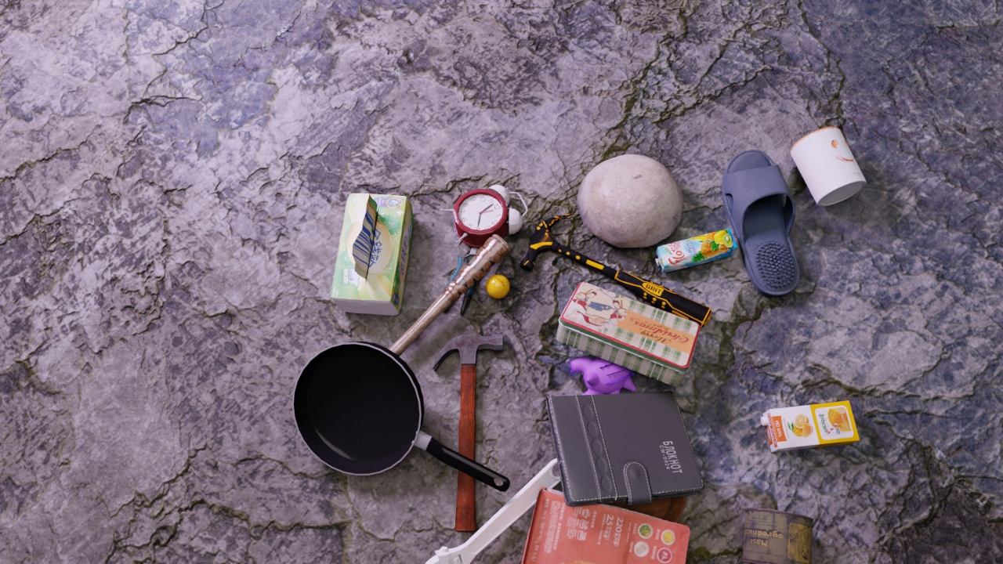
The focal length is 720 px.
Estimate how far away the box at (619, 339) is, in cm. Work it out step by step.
Edges: (563, 309), (692, 359)
Actual size ≈ 21.3 cm
Size in pixels = √((692 − 563)² + (359 − 309)²) = 138 px
Depth = focal length × actual size ÷ size in pixels = 720 × 21.3 ÷ 138 = 111.1 cm
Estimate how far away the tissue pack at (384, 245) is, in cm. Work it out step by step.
Edges: (383, 194), (363, 313)
Actual size ≈ 19.7 cm
Size in pixels = √((383 − 363)² + (313 − 194)²) = 121 px
Depth = focal length × actual size ÷ size in pixels = 720 × 19.7 ÷ 121 = 117.2 cm
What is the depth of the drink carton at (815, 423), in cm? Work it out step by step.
Edges: (766, 430), (854, 419)
Actual size ≈ 13.2 cm
Size in pixels = √((854 − 766)² + (430 − 419)²) = 89 px
Depth = focal length × actual size ÷ size in pixels = 720 × 13.2 ÷ 89 = 106.8 cm
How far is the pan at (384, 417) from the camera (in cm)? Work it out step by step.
Edges: (367, 342), (500, 490)
Actual size ≈ 29.9 cm
Size in pixels = √((500 − 367)² + (490 − 342)²) = 199 px
Depth = focal length × actual size ÷ size in pixels = 720 × 29.9 ÷ 199 = 108.2 cm
